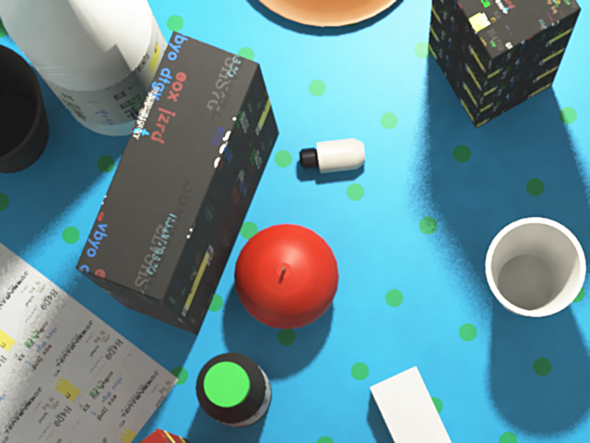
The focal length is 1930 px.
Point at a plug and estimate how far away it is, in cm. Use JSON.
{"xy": [333, 156], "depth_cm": 141.0}
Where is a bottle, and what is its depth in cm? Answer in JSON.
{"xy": [233, 389], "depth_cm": 129.8}
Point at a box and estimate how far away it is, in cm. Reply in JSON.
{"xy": [500, 50], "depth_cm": 121.3}
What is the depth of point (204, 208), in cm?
121.5
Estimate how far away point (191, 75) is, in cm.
121.3
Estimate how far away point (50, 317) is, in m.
1.43
